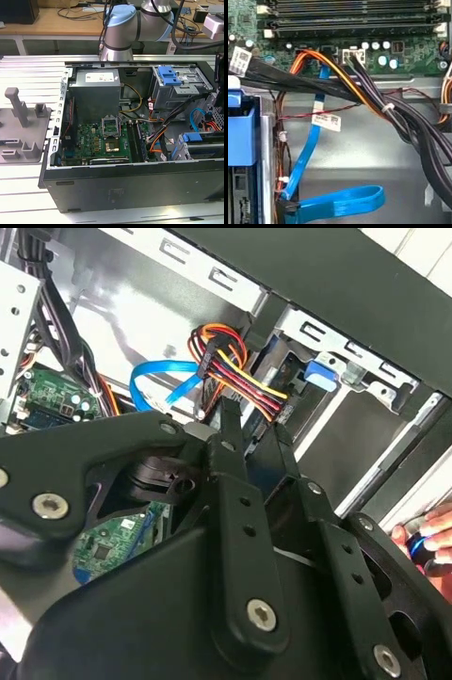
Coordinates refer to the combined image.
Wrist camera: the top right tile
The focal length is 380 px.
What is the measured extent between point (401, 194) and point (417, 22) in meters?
0.155

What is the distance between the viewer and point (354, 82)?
292 millimetres

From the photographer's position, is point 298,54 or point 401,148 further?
point 401,148

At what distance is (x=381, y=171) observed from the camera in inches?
14.45

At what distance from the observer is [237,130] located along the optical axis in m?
0.198

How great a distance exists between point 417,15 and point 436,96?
7.2cm

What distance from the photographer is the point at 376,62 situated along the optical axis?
1.140 feet

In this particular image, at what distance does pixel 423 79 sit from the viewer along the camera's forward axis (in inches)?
14.20

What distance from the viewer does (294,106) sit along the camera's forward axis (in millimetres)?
308

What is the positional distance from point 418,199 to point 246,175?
0.212 meters

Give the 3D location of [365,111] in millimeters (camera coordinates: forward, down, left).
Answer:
(366, 0, -23)

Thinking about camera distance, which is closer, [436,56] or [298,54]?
[298,54]

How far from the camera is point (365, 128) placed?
36.6cm

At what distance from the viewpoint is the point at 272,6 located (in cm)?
32.5

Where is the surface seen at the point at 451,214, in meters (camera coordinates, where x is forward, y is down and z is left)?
(0.370, 0.095, -0.101)

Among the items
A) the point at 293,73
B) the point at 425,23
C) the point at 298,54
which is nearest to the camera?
the point at 293,73

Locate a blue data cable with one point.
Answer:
(323, 202)

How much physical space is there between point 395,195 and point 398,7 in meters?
0.169
